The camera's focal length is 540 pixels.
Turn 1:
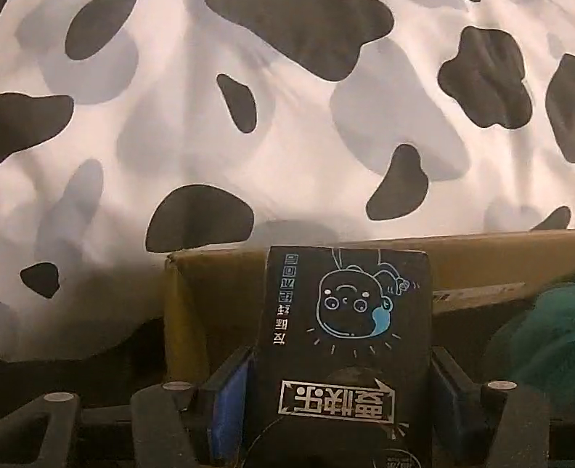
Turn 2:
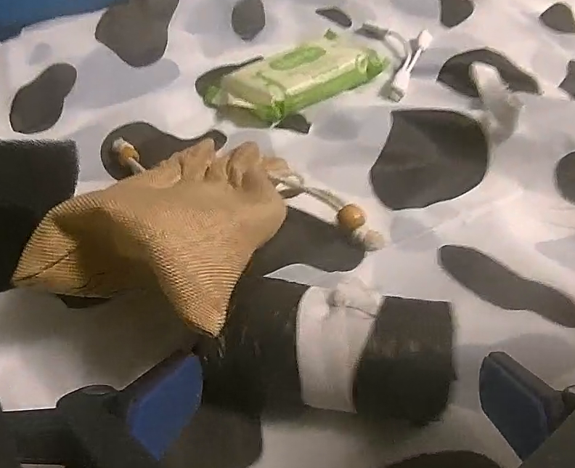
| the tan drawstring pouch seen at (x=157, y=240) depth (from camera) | 156mm. |
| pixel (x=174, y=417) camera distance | 116mm. |
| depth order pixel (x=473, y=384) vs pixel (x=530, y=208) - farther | Pixel (x=530, y=208). |
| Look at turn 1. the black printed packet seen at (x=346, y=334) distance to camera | 140mm. |
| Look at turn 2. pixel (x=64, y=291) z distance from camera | 179mm. |
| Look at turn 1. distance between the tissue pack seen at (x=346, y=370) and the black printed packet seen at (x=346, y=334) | 10mm. |
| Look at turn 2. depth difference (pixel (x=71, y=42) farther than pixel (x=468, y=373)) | 199mm. |
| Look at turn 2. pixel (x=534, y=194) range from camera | 253mm. |
